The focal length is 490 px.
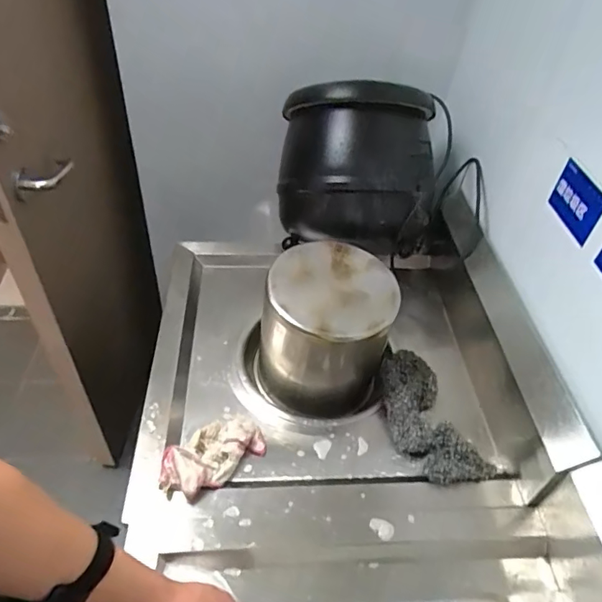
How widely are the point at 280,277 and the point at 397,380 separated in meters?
0.253

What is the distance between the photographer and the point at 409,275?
1.072m

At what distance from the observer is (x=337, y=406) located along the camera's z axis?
881 mm

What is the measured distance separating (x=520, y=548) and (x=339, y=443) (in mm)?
279

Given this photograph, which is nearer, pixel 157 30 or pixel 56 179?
pixel 56 179

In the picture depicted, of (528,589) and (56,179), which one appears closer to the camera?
(528,589)

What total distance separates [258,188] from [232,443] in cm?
78.1

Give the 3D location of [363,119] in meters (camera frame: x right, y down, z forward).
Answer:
(0.110, -0.318, 0.862)

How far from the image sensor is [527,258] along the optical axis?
120.2 cm

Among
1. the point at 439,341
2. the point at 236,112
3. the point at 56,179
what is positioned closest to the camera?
the point at 56,179

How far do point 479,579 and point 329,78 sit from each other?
34.33 inches

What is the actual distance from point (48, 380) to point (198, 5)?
1.225 m

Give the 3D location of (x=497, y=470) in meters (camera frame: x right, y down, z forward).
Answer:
(0.292, 0.252, 0.731)

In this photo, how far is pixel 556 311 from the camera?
1.186 metres

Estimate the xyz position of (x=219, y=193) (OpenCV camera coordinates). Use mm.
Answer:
(-234, -308, 1402)

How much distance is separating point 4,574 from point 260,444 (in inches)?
15.58

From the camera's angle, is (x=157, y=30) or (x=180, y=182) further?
(x=180, y=182)

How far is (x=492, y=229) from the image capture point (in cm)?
121.6

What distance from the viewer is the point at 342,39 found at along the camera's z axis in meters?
0.869

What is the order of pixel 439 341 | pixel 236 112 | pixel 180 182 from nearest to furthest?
pixel 439 341 → pixel 236 112 → pixel 180 182

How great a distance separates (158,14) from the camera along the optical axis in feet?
3.539

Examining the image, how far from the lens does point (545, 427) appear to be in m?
0.647

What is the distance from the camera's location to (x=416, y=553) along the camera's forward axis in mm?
637
